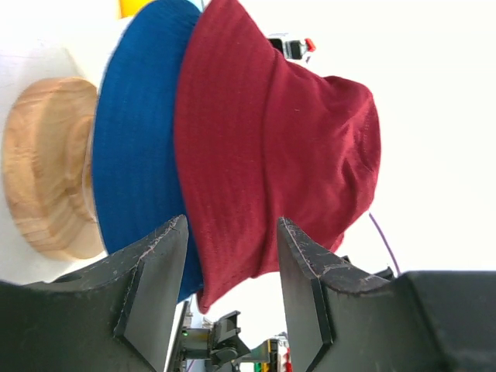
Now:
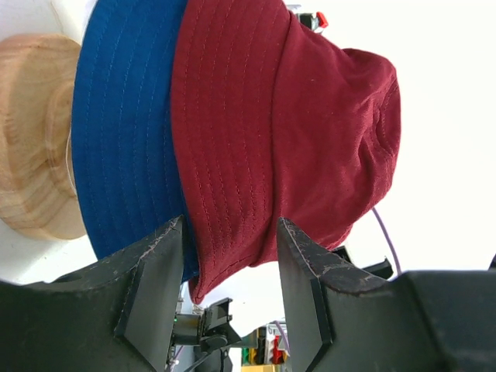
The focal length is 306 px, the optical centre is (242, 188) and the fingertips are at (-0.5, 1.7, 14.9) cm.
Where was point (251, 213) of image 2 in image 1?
[247, 229]
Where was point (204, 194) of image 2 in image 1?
[206, 215]
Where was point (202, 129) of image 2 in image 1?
[202, 158]
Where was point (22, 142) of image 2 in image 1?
[46, 175]
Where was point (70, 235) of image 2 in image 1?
[88, 254]
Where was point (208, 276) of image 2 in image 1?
[212, 286]
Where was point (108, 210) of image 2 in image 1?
[122, 232]
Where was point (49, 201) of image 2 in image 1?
[69, 225]
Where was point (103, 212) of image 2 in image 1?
[118, 233]
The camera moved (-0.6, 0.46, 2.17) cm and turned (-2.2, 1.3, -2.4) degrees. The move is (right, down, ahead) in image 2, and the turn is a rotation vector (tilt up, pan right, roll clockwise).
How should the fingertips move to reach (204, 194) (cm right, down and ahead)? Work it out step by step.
Match in image 1: (206, 215)
Lens distortion: small
Corrected for the turn = (206, 215) rotated by (2.2, -1.3, 2.4) degrees = (198, 202)
Disparity in y = 202 - 194 = 8 px, too small to triangulate
Estimated depth ≈ 14.9 cm
Right of the camera = (x - centre x) × depth / focal length = (204 - 242) × 14.9 / 306 = -1.9 cm
Down from the camera = (y - centre y) × depth / focal length = (194 - 188) × 14.9 / 306 = 0.3 cm
From the fingertips = (right, down, depth) - fingertips = (-1.9, 0.3, 14.9) - (-0.5, 1.7, 14.9) = (-1.4, -1.4, 0.0) cm
Between the fingers? maybe
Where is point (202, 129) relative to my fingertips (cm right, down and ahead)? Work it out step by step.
Match in image 1: (202, 158)
Lens distortion: small
Corrected for the turn = (202, 158) rotated by (2.2, -1.3, 2.4) degrees = (196, 144)
Disparity in y = 144 - 129 = 15 px
Pixels from centre = 144 - 188 = -44 px
Depth = (focal length × move down - pixels from centre × move ahead) / disparity = (306 × 0.46 - (-44) × 2.17) / 15 = (140.76 - (-95.48)) / 15 = 236.24 / 15 = 15.7 cm
Right of the camera = (x - centre x) × depth / focal length = (202 - 242) × 15.7 / 306 = -2.1 cm
Down from the camera = (y - centre y) × depth / focal length = (129 - 188) × 15.7 / 306 = -3.0 cm
From the fingertips = (right, down, depth) - fingertips = (-2.1, -3.0, 15.7) - (-0.5, 1.7, 14.9) = (-1.6, -4.7, 0.8) cm
Between the fingers? no
